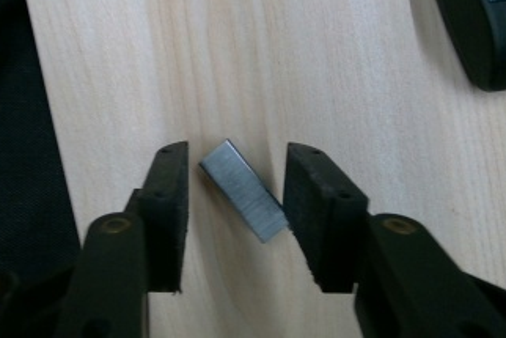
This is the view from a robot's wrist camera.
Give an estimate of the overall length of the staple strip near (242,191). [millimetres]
It measures roughly 34mm.
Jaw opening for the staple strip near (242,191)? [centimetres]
About 1.2cm, judging by the image.
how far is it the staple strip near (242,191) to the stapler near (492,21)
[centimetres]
~8.8cm
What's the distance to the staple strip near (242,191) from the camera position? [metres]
Approximately 0.110m.
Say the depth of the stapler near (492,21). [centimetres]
Its depth is about 9.9cm.
